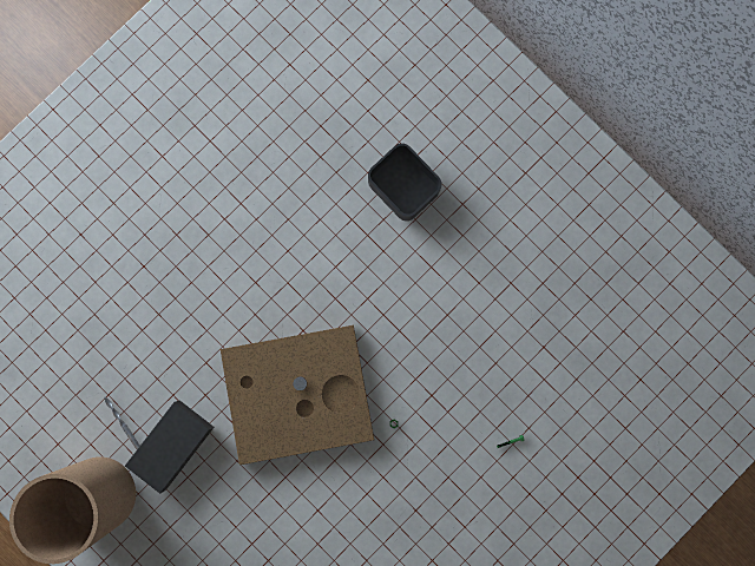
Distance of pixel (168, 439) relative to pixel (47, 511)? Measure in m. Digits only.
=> 0.15
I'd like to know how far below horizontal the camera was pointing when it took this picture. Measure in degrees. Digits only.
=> 85
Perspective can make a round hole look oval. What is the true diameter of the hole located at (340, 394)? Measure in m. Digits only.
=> 0.04
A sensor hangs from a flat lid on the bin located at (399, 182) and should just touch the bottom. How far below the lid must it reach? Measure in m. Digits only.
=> 0.03
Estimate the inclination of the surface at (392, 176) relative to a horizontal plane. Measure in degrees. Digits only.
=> 0
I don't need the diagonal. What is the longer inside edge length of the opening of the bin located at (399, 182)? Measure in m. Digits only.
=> 0.07
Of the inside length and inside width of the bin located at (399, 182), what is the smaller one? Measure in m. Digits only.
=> 0.06
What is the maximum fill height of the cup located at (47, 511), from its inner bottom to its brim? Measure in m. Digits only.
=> 0.13
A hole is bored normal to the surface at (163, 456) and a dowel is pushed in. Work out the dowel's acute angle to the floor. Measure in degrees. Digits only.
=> 90
